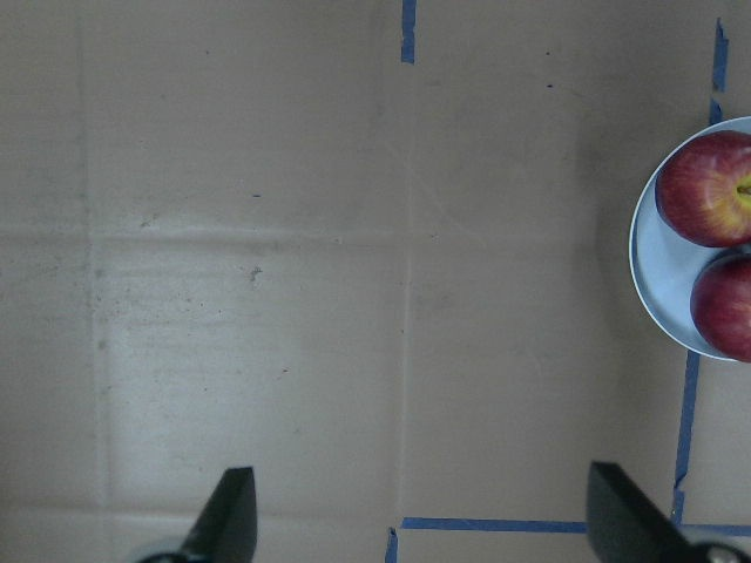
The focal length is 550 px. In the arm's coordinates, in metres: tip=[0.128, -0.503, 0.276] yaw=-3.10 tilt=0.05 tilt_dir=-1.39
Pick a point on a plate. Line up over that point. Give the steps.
Plate: at (669, 263)
Going straight down, the gripper lands at: (398, 335)
Offset right in the picture: about 0.207 m
Offset up in the picture: about 0.054 m
Picture right, in the arm's axes = (cos(yaw), sin(yaw)) = (cos(-3.10), sin(-3.10)) = (-0.999, -0.042)
Picture up, in the arm's axes = (-sin(yaw), cos(yaw)) = (0.042, -0.999)
Move = offset right * picture right + offset up * picture up = 0.207 * (-0.999, -0.042) + 0.054 * (0.042, -0.999) = (-0.205, -0.063) m
New position = tip + move = (0.128, -0.503) + (-0.205, -0.063) = (-0.077, -0.566) m
Length of the move = sqrt((-0.205)^2 + (-0.063)^2) = 0.214 m
Lined up already (within 0.02 m)? 0.214 >= 0.02, so no
